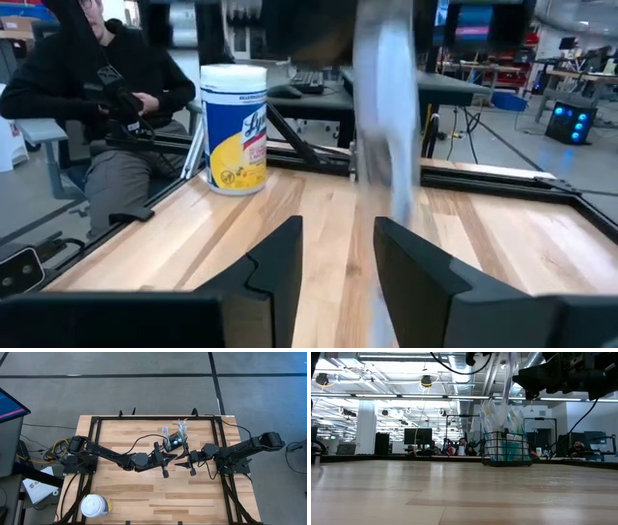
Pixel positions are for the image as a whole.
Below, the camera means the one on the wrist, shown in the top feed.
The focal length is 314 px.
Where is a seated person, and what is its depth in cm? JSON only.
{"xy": [87, 115], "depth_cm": 117.3}
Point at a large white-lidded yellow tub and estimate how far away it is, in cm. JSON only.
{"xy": [234, 126], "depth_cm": 49.7}
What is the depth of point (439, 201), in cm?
57.6
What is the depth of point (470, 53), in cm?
16.1
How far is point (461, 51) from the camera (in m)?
0.161
